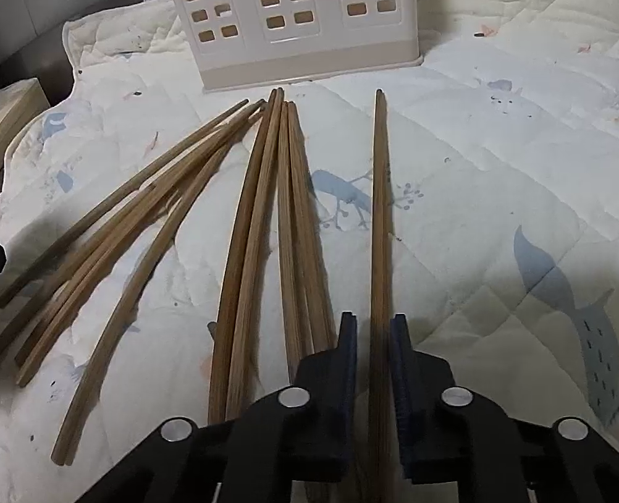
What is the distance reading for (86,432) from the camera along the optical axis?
0.443ft

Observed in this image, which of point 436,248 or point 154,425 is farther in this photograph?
point 436,248

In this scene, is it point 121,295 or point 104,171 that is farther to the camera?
point 104,171

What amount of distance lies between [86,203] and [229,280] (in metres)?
0.167

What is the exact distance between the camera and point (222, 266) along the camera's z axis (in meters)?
0.178

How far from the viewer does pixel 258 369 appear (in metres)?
0.139

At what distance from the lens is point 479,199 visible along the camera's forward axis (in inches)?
6.53

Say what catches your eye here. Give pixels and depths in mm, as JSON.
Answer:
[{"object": "holder", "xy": [290, 14], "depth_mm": 243}, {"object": "chopsticks", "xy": [258, 213], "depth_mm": 185}]

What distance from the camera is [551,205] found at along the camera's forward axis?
152 mm

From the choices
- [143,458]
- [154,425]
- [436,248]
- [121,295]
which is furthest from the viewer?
[121,295]

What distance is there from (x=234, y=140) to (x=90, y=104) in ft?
0.899

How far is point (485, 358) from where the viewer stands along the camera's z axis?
12.0 cm

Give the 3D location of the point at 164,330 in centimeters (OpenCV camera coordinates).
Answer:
(-6.6, 3.6, 16.1)

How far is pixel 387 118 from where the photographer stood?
0.223 m

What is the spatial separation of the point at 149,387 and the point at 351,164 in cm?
15.1

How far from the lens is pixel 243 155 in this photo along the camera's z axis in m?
0.232

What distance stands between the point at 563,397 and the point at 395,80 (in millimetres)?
236

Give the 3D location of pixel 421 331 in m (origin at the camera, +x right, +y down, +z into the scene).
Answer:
(0.041, 0.030, 0.134)
